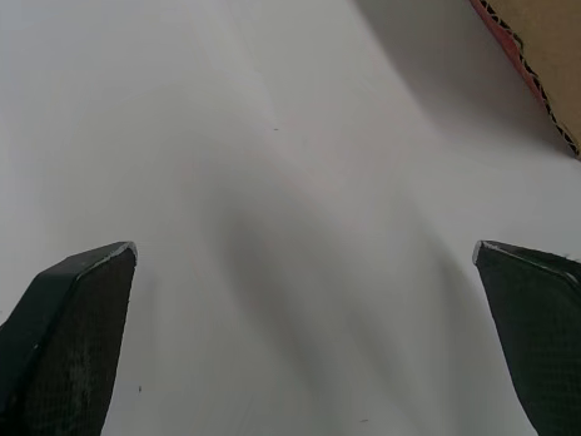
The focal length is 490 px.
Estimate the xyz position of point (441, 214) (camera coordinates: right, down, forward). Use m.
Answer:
(0.037, -0.001, 0.125)

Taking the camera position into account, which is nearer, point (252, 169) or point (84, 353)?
point (84, 353)

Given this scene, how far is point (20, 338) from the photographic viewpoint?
61mm

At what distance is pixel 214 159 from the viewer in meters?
0.14

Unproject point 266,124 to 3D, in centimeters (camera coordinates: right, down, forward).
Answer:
(-0.7, -2.6, 13.7)

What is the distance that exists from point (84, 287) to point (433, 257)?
0.08m

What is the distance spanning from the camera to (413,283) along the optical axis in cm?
12.1

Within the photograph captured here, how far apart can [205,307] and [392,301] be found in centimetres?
4.5

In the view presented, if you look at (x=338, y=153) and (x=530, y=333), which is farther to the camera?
(x=338, y=153)

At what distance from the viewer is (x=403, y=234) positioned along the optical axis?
0.12 m

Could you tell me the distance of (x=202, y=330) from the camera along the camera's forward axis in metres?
0.12

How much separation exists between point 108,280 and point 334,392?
0.199 feet

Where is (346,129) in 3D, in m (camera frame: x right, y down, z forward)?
(0.015, -0.024, 0.135)

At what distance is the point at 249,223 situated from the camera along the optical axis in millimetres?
129

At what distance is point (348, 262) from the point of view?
124 mm

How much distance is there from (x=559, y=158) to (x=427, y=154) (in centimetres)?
3.1

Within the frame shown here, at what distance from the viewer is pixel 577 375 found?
72mm

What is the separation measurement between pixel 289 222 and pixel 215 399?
1.83 inches

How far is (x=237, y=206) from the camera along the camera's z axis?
0.13 metres

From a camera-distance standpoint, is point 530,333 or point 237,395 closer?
point 530,333

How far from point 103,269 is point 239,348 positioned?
4.9 cm
